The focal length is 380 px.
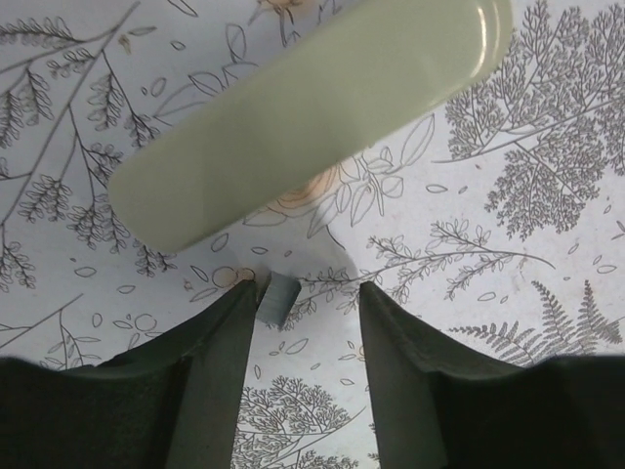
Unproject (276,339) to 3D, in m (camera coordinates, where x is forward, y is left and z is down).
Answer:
(0.161, 0.016, 0.042)

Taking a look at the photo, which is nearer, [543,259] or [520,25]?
[520,25]

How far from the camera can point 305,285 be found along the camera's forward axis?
0.505ft

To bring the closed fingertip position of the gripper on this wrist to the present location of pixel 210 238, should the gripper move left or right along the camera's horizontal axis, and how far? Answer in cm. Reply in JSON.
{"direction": "left", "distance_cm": 3.5}

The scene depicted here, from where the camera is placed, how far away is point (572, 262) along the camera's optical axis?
0.171 meters

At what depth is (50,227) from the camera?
130 millimetres

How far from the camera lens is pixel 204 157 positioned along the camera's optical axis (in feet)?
0.289

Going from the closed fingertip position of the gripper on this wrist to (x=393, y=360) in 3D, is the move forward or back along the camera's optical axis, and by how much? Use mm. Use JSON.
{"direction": "back", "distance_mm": 63}

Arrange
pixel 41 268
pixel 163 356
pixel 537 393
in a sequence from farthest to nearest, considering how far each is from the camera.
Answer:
pixel 41 268 > pixel 163 356 > pixel 537 393

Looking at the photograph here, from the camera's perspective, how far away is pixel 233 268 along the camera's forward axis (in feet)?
0.480

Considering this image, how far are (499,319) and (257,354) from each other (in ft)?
0.368

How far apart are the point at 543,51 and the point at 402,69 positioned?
0.296 ft

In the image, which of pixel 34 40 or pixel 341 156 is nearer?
pixel 341 156

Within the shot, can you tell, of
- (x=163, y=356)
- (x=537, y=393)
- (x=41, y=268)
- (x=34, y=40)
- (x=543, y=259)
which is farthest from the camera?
(x=543, y=259)

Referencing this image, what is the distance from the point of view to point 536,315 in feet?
0.586

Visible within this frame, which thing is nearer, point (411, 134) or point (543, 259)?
point (411, 134)

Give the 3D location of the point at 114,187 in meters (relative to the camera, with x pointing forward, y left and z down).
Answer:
(0.094, 0.050, -0.013)

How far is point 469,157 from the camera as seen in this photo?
145 millimetres

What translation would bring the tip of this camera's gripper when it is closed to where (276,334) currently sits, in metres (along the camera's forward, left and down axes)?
(0.011, 0.012, 0.021)

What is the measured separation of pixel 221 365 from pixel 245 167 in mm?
49

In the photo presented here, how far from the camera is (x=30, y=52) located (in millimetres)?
112

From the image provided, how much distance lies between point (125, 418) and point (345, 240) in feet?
0.352

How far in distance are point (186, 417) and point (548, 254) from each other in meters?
0.163

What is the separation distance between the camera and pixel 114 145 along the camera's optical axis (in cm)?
12.4

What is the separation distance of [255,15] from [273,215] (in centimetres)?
6.5

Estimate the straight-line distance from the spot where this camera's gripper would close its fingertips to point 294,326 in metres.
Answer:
0.022

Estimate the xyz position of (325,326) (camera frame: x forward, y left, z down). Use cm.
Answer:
(16.3, -0.5, 3.7)
